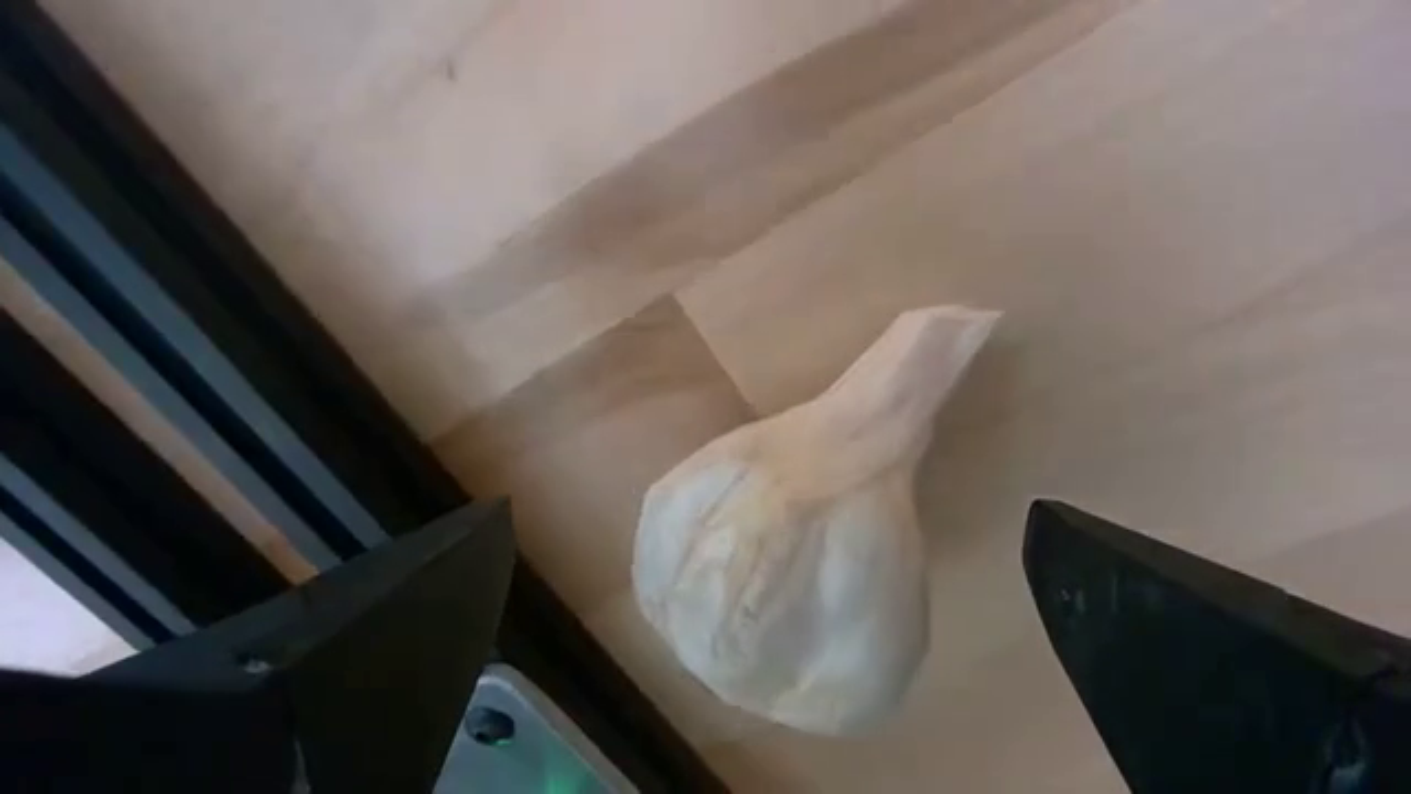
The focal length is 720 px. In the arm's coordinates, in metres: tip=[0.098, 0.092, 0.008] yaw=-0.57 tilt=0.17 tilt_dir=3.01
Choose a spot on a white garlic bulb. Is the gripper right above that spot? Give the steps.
White garlic bulb: at (794, 563)
Spot straight below the gripper: (778, 528)
Gap right in the picture ≈ 0.003 m
Gap up in the picture ≈ 0.004 m
Picture right, in the arm's axes = (cos(yaw), sin(yaw)) = (cos(-0.57), sin(-0.57)) = (0.842, -0.540)
Picture up, in the arm's axes = (-sin(yaw), cos(yaw)) = (0.540, 0.842)
Move = gap right * picture right + gap up * picture up = 0.003 * (0.842, -0.540) + 0.004 * (0.540, 0.842) = (0.005, 0.002) m
Goal = tip + move = (0.098, 0.092) + (0.005, 0.002) = (0.103, 0.094) m
Distance to move = sqrt(0.005^2 + 0.002^2) = 0.005 m
Lined up (within 0.02 m)? 0.005 < 0.02, so yes
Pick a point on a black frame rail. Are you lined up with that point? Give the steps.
Black frame rail: at (197, 376)
Spot straight below the gripper: (778, 528)
Gap right in the picture ≈ -0.101 m
Gap up in the picture ≈ 0.017 m
Picture right, in the arm's axes = (cos(yaw), sin(yaw)) = (cos(-0.57), sin(-0.57)) = (0.842, -0.540)
Picture up, in the arm's axes = (-sin(yaw), cos(yaw)) = (0.540, 0.842)
Move = gap right * picture right + gap up * picture up = -0.101 * (0.842, -0.540) + 0.017 * (0.540, 0.842) = (-0.076, 0.069) m
Goal = tip + move = (0.098, 0.092) + (-0.076, 0.069) = (0.022, 0.161) m
Distance to move = sqrt((-0.076)^2 + 0.069^2) = 0.103 m
Lined up (within 0.02 m)? 0.103 >= 0.02, so no
